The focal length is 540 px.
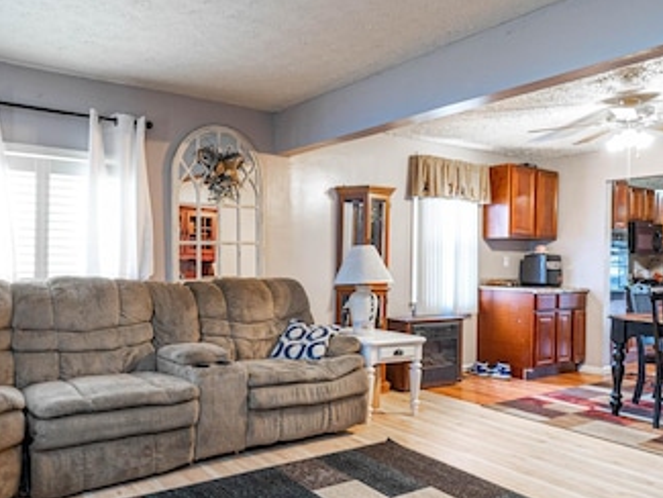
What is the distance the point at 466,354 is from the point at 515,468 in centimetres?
290

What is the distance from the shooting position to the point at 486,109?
4.69 m

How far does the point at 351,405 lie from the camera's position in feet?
12.6

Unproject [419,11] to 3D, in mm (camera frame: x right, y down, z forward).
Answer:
(422, -1251, 3082)

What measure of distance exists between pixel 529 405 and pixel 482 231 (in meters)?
2.27

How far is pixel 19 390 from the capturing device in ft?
8.68

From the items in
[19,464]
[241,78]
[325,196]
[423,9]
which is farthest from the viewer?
[325,196]

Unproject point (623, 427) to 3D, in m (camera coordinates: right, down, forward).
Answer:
(2.04, 1.32, 4.38)

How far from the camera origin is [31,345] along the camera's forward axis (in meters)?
2.93

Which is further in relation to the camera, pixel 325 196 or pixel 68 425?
pixel 325 196

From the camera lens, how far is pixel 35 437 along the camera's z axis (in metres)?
2.42

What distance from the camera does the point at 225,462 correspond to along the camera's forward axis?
124 inches

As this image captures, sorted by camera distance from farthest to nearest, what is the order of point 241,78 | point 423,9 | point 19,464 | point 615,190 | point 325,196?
1. point 615,190
2. point 325,196
3. point 241,78
4. point 423,9
5. point 19,464

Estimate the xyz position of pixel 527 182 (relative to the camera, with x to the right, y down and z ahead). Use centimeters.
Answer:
(203, -70, 649)

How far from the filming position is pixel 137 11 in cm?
279

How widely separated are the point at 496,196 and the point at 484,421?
2.94m

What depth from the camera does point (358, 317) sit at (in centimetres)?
455

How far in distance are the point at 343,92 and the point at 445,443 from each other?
8.64 ft

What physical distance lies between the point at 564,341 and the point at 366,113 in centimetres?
368

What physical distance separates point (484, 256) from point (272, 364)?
3.71 m

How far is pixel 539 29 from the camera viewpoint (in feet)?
10.4

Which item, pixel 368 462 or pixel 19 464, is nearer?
pixel 19 464

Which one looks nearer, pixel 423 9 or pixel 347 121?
pixel 423 9
